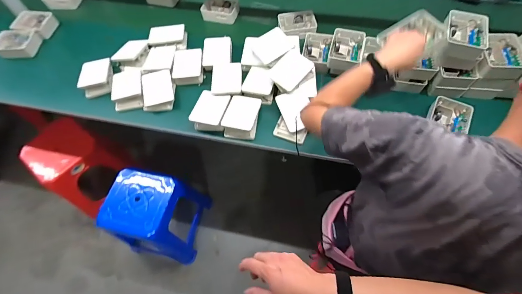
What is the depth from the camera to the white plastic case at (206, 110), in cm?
89.3
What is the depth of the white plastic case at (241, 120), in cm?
87.4
